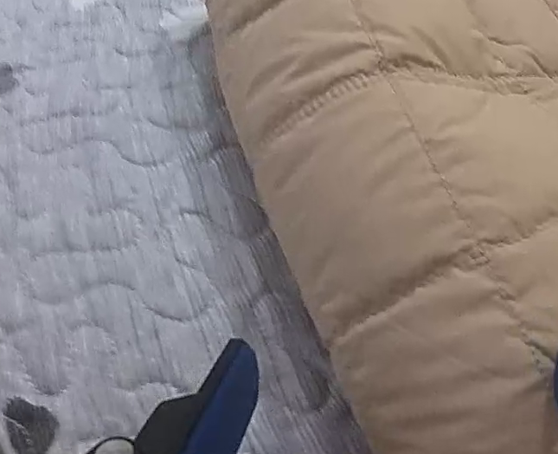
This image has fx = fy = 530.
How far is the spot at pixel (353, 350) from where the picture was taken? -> That's 5.6 in.
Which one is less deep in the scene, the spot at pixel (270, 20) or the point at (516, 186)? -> That would be the point at (516, 186).
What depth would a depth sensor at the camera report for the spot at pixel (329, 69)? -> The spot at pixel (329, 69) sits about 6.7 in away.
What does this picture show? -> A tan quilted, padded item lies on a grey, wavy-stitched fabric surface, with a blue and black gripper finger reaching in from the bottom edge.
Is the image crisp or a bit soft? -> It is a bit soft, with fine detail slightly blurred.
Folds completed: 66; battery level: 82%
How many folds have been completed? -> 66 folds have been completed.
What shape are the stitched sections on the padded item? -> They are roughly four-sided panels.
